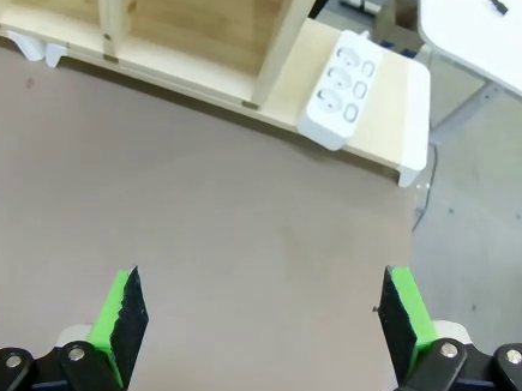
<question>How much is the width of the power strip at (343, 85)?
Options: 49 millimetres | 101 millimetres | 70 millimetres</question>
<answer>70 millimetres</answer>
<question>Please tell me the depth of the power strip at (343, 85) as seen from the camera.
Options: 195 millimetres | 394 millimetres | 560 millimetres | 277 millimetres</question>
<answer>560 millimetres</answer>
